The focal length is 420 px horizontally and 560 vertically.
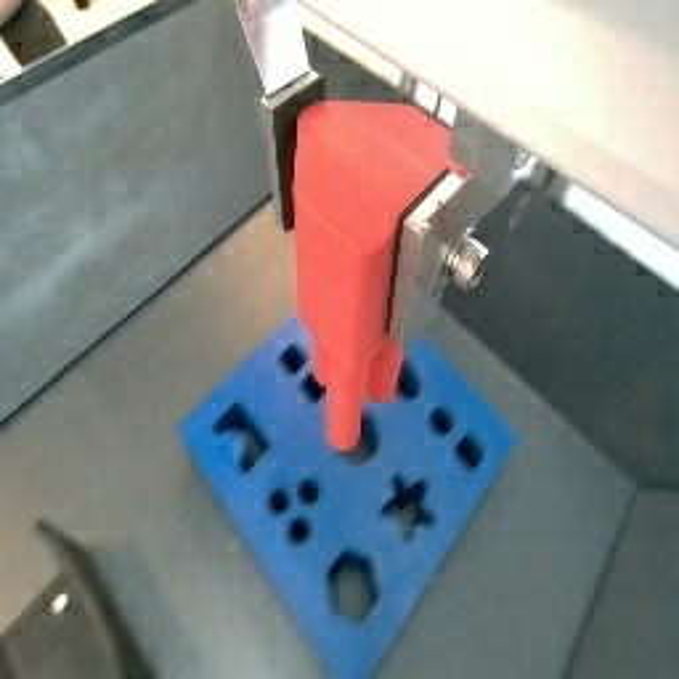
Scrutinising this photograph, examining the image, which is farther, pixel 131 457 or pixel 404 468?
pixel 131 457

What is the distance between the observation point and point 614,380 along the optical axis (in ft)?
1.287

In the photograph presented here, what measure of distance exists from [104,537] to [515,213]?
18.05 inches

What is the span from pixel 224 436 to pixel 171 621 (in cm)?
13.0

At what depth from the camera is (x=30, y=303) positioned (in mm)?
449

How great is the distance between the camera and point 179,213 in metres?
0.527

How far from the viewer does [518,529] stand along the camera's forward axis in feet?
1.319

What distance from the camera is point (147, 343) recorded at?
48.7 centimetres

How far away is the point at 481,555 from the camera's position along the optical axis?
0.391 m

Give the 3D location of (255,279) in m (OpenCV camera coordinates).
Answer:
(-0.097, -0.057, 0.529)

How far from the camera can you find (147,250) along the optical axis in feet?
1.668

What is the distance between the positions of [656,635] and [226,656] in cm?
35.2

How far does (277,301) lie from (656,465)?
42.0 centimetres

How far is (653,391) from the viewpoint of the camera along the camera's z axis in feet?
1.213

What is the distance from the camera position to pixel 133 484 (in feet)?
1.368

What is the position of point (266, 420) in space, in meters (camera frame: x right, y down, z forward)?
(-0.062, 0.058, 0.393)

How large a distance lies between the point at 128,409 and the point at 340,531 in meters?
0.260

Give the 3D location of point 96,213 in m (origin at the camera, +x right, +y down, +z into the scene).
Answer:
(-0.275, -0.111, 0.481)

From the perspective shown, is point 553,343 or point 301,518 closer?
point 301,518

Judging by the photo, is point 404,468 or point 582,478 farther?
point 582,478

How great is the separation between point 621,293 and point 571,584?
20.5 centimetres

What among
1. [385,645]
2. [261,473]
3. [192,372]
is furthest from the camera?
[192,372]

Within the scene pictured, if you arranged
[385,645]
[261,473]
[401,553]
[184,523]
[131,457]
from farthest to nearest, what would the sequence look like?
1. [131,457]
2. [184,523]
3. [261,473]
4. [401,553]
5. [385,645]
